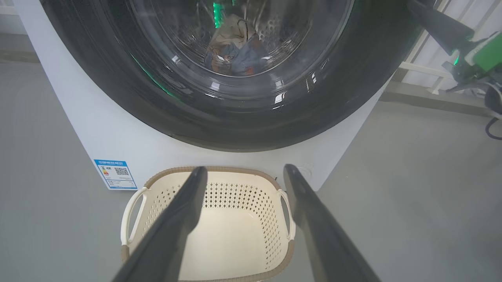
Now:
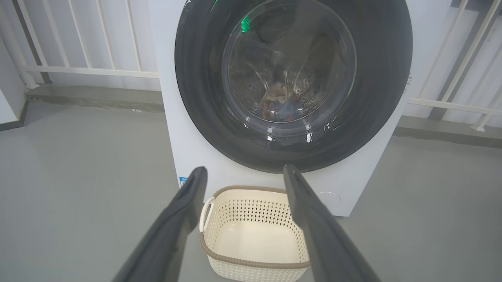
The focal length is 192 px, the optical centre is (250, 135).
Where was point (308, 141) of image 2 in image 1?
[278, 105]
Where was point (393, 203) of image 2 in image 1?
[361, 170]
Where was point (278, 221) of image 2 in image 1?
[240, 205]
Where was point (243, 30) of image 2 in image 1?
out of view
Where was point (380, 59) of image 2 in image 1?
out of view
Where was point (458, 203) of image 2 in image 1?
[419, 166]
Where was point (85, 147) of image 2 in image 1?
out of view
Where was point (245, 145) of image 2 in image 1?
[185, 113]
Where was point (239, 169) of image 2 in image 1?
[183, 146]
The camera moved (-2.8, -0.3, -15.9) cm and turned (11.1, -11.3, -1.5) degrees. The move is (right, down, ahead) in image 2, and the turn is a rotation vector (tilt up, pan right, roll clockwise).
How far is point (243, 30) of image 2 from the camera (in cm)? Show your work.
Same point in image 1: out of view, so can't triangulate
Estimated depth ≈ 40.0 cm
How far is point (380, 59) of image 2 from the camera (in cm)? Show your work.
Same point in image 1: out of view, so can't triangulate
Estimated depth ≈ 35.9 cm
